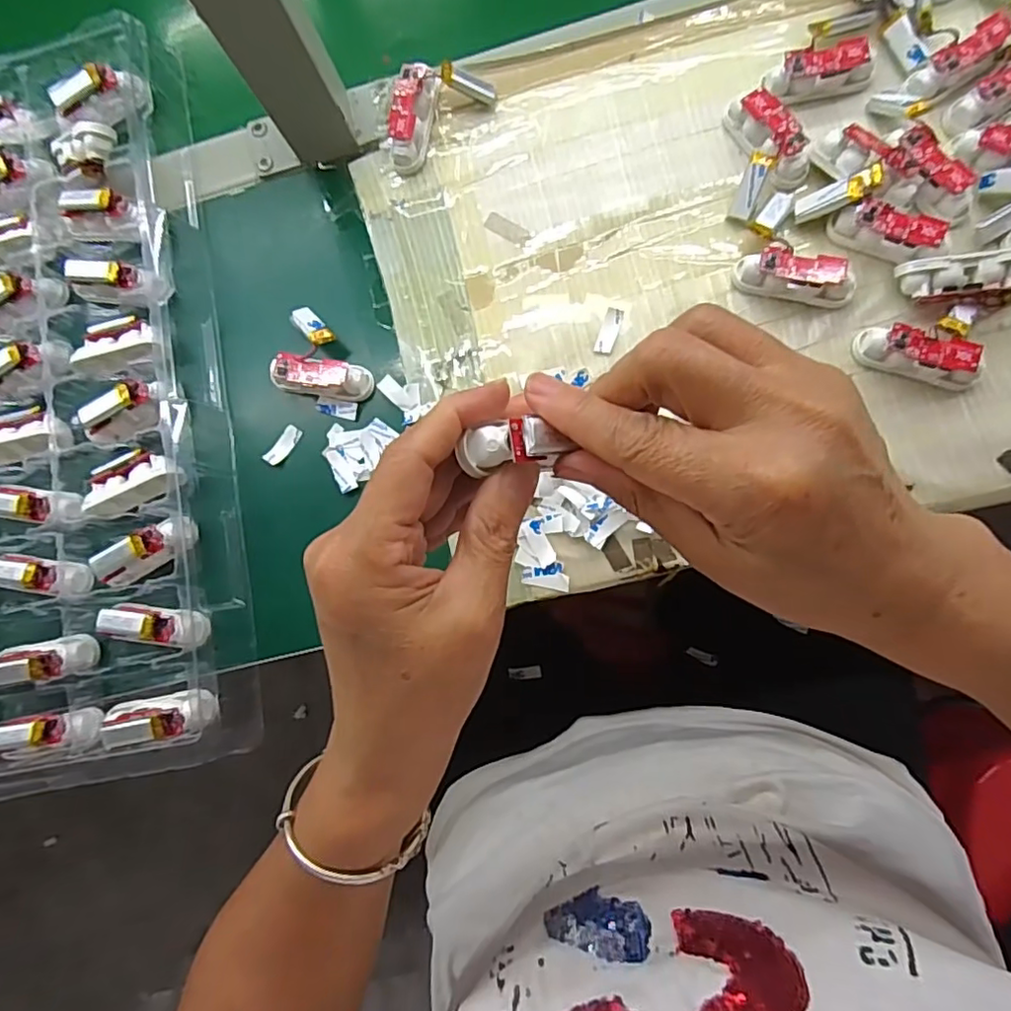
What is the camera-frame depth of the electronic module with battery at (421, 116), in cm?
36.2
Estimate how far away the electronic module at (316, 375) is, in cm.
35.5
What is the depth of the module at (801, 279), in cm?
32.5
